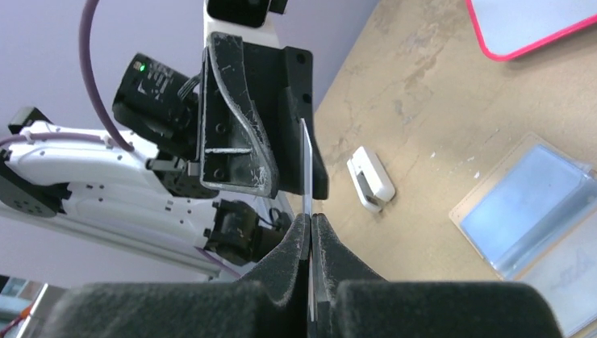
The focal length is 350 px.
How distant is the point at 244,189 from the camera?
0.664ft

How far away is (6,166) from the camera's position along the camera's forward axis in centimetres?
40.2

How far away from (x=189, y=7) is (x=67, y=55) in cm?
24.1

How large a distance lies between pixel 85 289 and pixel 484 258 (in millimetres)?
316

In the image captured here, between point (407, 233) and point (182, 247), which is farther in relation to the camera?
point (182, 247)

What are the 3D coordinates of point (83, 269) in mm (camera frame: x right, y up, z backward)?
(-555, -259, -914)

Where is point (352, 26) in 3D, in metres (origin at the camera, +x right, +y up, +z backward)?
(0.117, 0.309, -0.765)

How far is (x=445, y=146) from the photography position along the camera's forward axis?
1.258 feet

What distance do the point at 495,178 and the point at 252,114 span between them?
0.767ft

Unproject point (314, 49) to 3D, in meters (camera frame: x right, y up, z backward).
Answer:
(0.035, 0.258, -0.768)

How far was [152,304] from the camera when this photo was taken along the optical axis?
0.033 meters

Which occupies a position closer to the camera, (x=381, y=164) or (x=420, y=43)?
(x=381, y=164)

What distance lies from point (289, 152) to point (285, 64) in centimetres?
6.3

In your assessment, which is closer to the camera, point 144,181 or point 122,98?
point 122,98

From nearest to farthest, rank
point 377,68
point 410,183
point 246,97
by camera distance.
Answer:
1. point 246,97
2. point 410,183
3. point 377,68

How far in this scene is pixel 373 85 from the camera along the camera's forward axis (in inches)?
23.34

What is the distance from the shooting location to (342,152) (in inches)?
23.38

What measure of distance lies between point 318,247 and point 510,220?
0.794ft

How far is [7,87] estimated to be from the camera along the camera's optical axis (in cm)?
67.0

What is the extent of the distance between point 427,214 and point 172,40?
23.08 inches

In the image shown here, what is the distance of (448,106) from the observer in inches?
16.00

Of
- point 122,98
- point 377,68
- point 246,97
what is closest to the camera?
point 246,97

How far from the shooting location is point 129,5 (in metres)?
0.663
